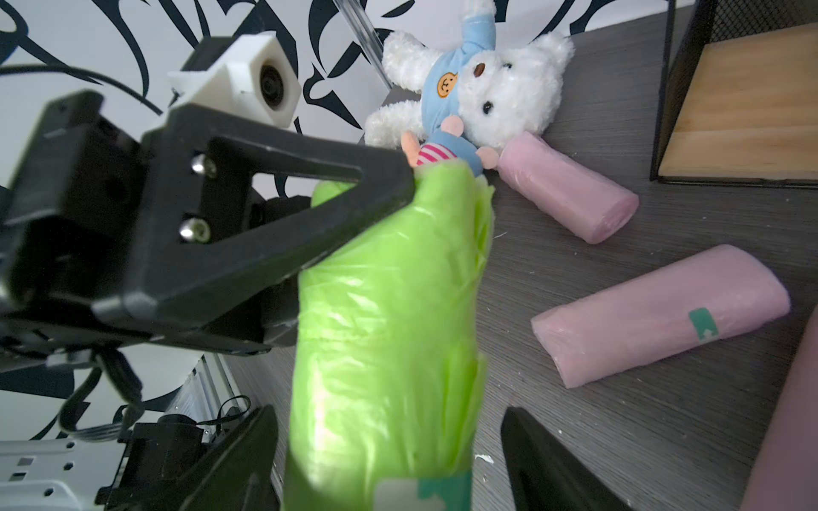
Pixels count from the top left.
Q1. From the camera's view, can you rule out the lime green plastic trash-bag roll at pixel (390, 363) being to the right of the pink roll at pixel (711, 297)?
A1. yes

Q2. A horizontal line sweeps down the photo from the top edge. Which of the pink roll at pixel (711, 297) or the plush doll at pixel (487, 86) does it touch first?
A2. the plush doll

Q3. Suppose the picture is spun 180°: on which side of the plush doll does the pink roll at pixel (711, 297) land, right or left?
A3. left

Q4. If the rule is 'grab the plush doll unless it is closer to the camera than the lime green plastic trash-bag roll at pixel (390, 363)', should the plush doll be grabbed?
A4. yes

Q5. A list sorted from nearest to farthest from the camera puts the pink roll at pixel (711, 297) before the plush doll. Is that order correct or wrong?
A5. correct

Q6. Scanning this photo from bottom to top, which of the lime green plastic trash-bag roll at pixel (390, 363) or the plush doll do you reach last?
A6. the plush doll

